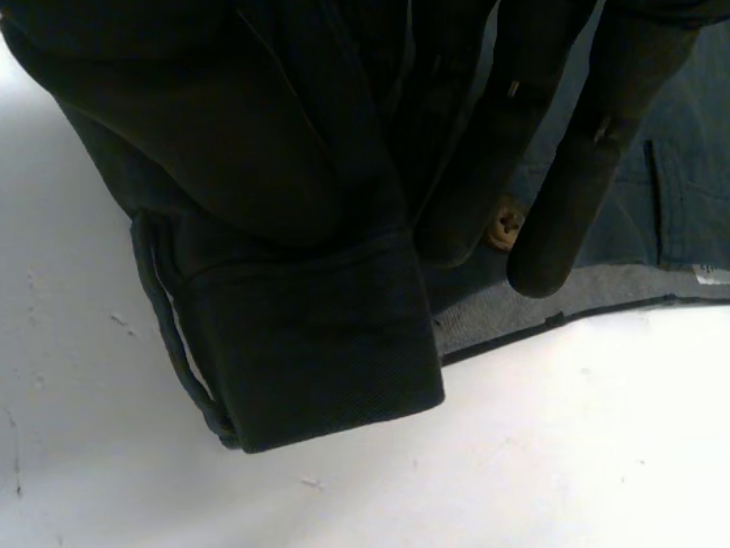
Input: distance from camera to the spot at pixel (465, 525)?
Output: Looks like 6.2 inches.
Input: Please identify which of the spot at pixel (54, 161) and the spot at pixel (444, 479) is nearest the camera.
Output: Pretty sure it's the spot at pixel (54, 161).
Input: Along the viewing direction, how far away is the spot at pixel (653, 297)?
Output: Somewhere near 8.9 inches.
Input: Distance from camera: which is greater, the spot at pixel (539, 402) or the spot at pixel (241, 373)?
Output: Farther: the spot at pixel (539, 402)
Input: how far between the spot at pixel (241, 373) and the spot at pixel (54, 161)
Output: My estimate is 2.8 inches.
